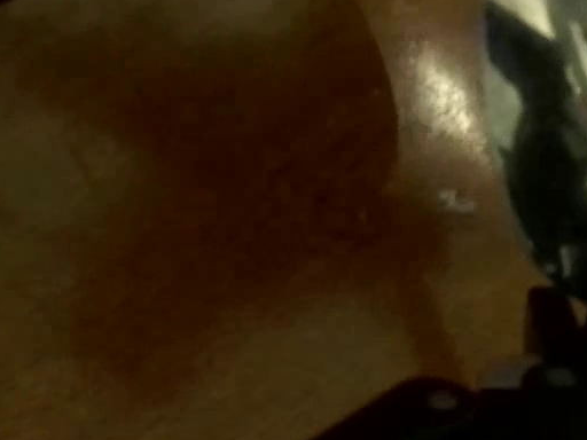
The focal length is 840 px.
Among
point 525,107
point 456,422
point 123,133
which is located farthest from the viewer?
point 123,133

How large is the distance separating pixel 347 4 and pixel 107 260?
0.268 feet

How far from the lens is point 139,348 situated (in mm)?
206

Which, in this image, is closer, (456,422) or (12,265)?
(456,422)

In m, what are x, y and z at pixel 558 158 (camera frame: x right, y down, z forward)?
(0.047, -0.011, 0.146)

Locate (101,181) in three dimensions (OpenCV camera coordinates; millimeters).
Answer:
(-42, -8, 199)

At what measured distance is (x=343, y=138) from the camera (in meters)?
0.205

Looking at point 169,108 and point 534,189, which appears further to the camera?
point 169,108

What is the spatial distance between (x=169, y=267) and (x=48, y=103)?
4.4cm

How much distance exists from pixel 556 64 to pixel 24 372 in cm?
13.7

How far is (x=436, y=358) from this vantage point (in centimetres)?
21.7

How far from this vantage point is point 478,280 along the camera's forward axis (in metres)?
0.216

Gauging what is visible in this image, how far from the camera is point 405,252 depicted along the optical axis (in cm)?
21.2

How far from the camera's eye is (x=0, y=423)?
8.03 inches

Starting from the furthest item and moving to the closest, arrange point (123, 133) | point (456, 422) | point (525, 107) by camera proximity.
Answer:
point (123, 133), point (525, 107), point (456, 422)

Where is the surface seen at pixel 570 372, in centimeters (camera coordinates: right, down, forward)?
(4.2, 2.3, 12.4)

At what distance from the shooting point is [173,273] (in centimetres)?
20.4

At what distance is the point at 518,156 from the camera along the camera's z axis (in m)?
0.150

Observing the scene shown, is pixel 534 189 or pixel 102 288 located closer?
pixel 534 189

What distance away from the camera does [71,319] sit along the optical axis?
20.3 centimetres

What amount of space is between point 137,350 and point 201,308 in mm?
18

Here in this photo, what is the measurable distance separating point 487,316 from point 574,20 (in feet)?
0.318
